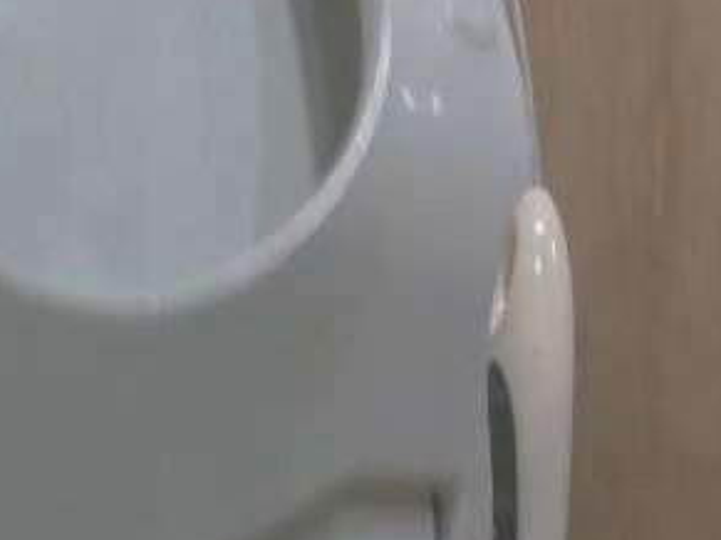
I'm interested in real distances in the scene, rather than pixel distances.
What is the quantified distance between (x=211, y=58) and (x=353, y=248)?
10.9cm

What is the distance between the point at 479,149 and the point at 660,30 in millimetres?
412

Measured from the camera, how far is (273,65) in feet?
1.218

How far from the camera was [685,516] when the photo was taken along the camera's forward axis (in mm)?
590

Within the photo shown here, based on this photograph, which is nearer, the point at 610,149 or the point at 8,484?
the point at 8,484

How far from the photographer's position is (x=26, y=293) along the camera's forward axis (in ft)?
0.785

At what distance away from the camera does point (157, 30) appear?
355 mm

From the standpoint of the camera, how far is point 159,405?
0.869ft

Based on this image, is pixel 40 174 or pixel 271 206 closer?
pixel 40 174

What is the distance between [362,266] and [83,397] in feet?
0.321

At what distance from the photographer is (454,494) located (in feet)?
1.117

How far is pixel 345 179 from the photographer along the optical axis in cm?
29.5

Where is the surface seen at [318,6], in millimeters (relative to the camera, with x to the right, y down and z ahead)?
(-17, -86, 368)

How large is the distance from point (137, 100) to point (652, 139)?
463mm

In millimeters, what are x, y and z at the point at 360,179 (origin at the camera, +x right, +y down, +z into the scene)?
(1, -24, 298)

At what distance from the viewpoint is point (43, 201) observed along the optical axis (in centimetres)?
31.4

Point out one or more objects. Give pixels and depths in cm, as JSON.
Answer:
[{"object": "toilet brush", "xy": [531, 437], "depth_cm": 16.4}]

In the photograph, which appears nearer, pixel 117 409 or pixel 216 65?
pixel 117 409
